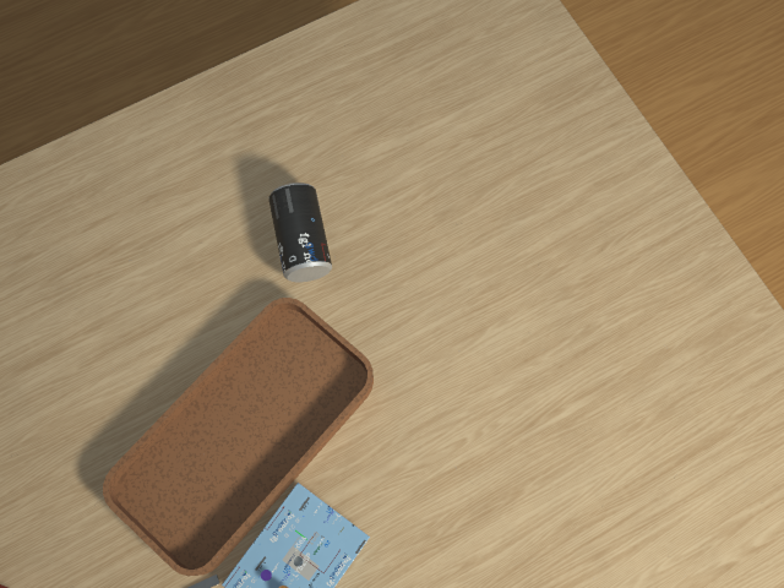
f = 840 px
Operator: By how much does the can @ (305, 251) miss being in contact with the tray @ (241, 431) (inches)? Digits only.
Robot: 1.1
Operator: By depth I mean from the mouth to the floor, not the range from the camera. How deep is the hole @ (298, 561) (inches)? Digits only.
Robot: 0.3
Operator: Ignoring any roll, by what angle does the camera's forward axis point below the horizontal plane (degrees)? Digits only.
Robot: 73
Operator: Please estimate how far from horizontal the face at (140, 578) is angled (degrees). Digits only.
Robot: 0
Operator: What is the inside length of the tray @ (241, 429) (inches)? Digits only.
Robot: 13.1
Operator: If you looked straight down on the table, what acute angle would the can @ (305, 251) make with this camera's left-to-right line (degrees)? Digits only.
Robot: 77
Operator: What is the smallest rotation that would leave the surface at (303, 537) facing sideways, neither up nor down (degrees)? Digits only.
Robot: 90
